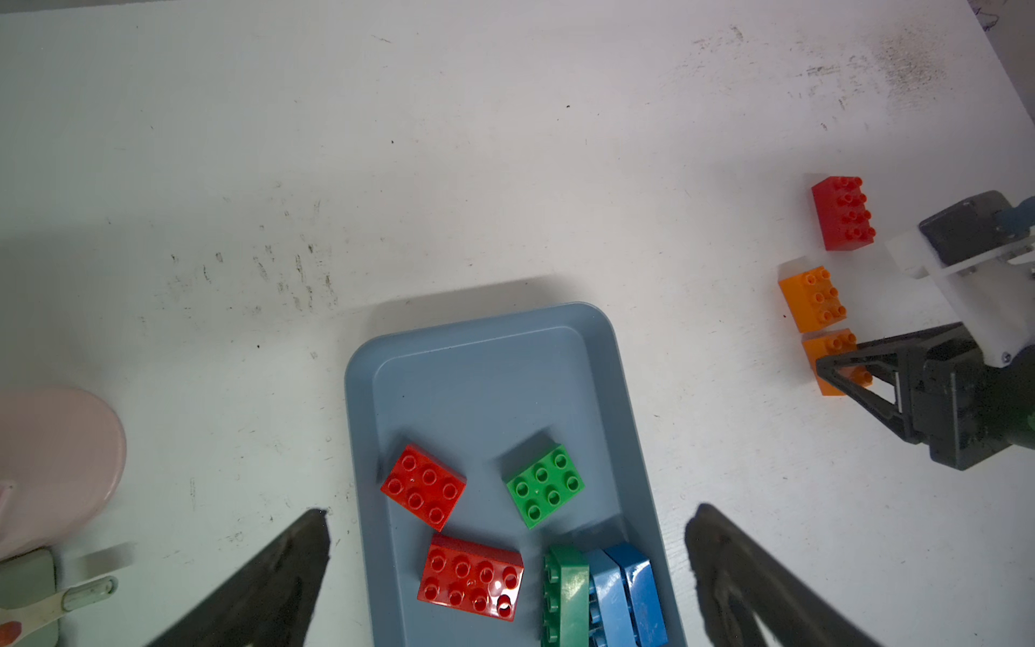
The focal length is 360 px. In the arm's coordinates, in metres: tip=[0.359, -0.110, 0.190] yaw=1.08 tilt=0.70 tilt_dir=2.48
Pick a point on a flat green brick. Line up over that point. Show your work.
Flat green brick: pixel (545, 484)
Spot straight below the gripper: (478, 446)
Error right in the picture ≈ 0.045 m
Error up in the picture ≈ -0.022 m
Picture right, in the arm's axes = (cos(yaw), sin(yaw)) = (cos(1.08), sin(1.08)) = (0.471, 0.882)
Picture up, in the arm's axes = (-sin(yaw), cos(yaw)) = (-0.882, 0.471)
Move = error right × picture right + error up × picture up = 0.045 × (0.471, 0.882) + (-0.022) × (-0.882, 0.471) = (0.041, 0.029) m
Target = tip + move = (0.359, -0.110) + (0.041, 0.029) = (0.400, -0.081) m
Distance to move = √(0.041² + 0.029²) = 0.050 m
Already lined up (within 0.02 m)? 0.050 ≥ 0.02, so no
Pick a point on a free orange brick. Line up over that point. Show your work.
Free orange brick: pixel (812, 296)
Spot straight below the gripper: (478, 446)
Error right in the picture ≈ 0.285 m
Error up in the picture ≈ 0.112 m
Picture right, in the arm's axes = (cos(yaw), sin(yaw)) = (cos(1.08), sin(1.08)) = (0.471, 0.882)
Picture up, in the arm's axes = (-sin(yaw), cos(yaw)) = (-0.882, 0.471)
Move = error right × picture right + error up × picture up = 0.285 × (0.471, 0.882) + 0.112 × (-0.882, 0.471) = (0.035, 0.304) m
Target = tip + move = (0.359, -0.110) + (0.035, 0.304) = (0.394, 0.194) m
Distance to move = √(0.035² + 0.304²) = 0.306 m
Already lined up (within 0.02 m)? 0.306 ≥ 0.02, so no
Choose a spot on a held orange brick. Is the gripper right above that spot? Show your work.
Held orange brick: pixel (829, 350)
Spot straight below the gripper: (478, 446)
Error right in the picture ≈ 0.302 m
Error up in the picture ≈ 0.069 m
Picture right, in the arm's axes = (cos(yaw), sin(yaw)) = (cos(1.08), sin(1.08)) = (0.471, 0.882)
Picture up, in the arm's axes = (-sin(yaw), cos(yaw)) = (-0.882, 0.471)
Move = error right × picture right + error up × picture up = 0.302 × (0.471, 0.882) + 0.069 × (-0.882, 0.471) = (0.081, 0.299) m
Target = tip + move = (0.359, -0.110) + (0.081, 0.299) = (0.440, 0.189) m
Distance to move = √(0.081² + 0.299²) = 0.310 m
Lined up (within 0.02 m)? 0.310 ≥ 0.02, so no
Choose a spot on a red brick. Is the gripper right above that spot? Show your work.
Red brick: pixel (842, 212)
Spot straight below the gripper: (478, 446)
Error right in the picture ≈ 0.339 m
Error up in the picture ≈ 0.191 m
Picture right, in the arm's axes = (cos(yaw), sin(yaw)) = (cos(1.08), sin(1.08)) = (0.471, 0.882)
Picture up, in the arm's axes = (-sin(yaw), cos(yaw)) = (-0.882, 0.471)
Move = error right × picture right + error up × picture up = 0.339 × (0.471, 0.882) + 0.191 × (-0.882, 0.471) = (-0.009, 0.389) m
Target = tip + move = (0.359, -0.110) + (-0.009, 0.389) = (0.350, 0.279) m
Distance to move = √((-0.009)² + 0.389²) = 0.389 m
Lined up (within 0.02 m)? 0.389 ≥ 0.02, so no
